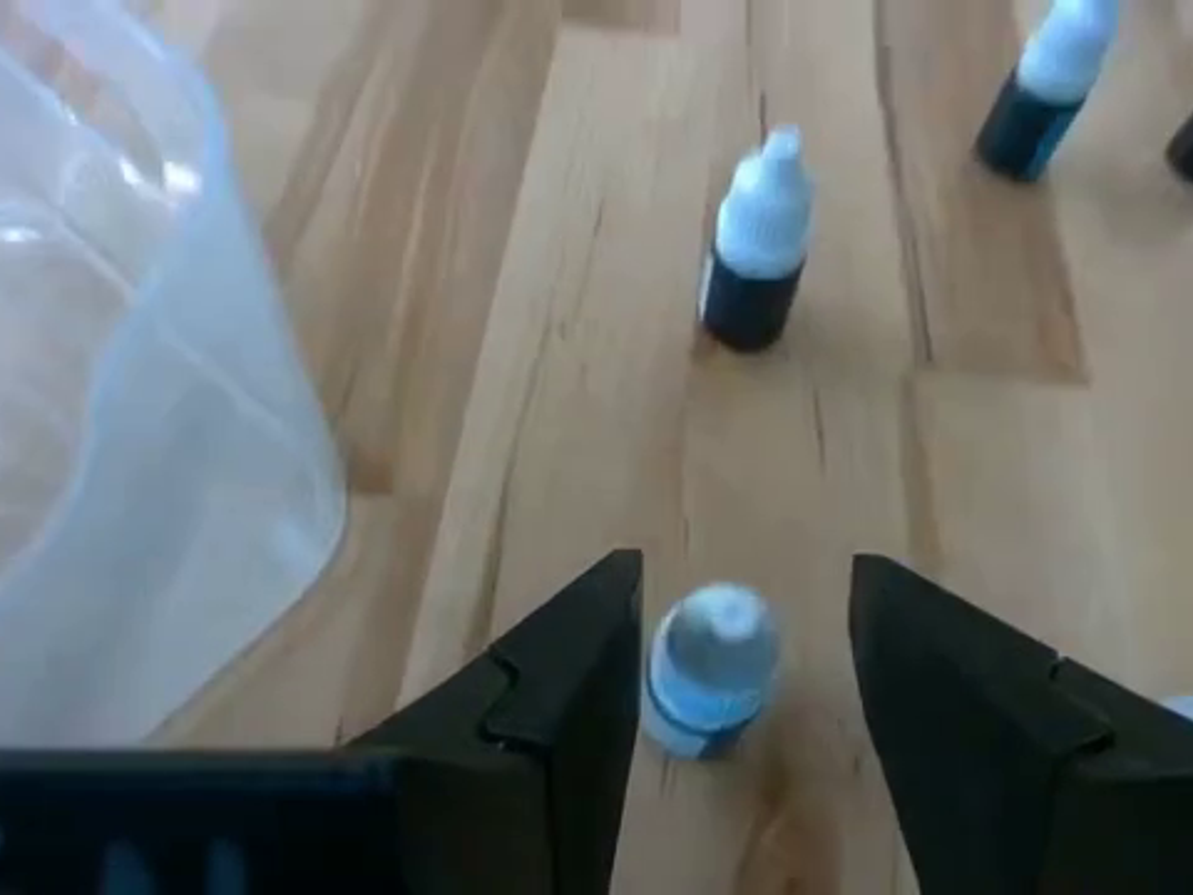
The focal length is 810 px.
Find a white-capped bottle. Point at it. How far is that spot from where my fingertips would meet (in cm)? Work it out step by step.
Where the fingertips would meet: at (761, 596), depth ≈ 11.0 cm
White-capped bottle: at (1055, 75), depth ≈ 18.8 cm
Ahead = object depth - fingertip depth = 18.8 - 11.0 = 7.8 cm
Right of the fingertips ≈ 7.6 cm
Down from the fingertips ≈ -10.8 cm
Distance = √(ahead² + right² + down²) = √(7.8² + 7.6² + (-10.8)²) = 15.3 cm
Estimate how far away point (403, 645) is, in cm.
14.0
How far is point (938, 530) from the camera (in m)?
0.161
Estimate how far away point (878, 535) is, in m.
0.159
